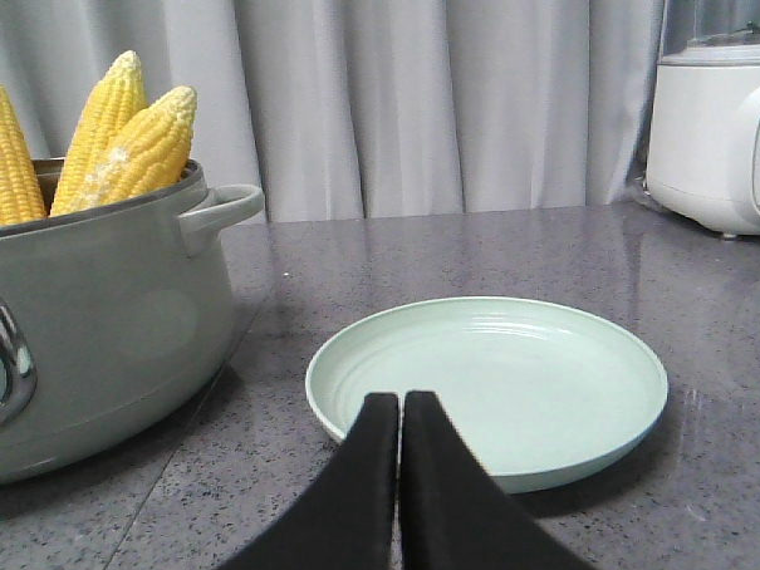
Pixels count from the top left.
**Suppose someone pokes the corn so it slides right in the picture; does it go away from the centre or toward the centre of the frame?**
toward the centre

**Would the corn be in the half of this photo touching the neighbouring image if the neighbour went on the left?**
yes

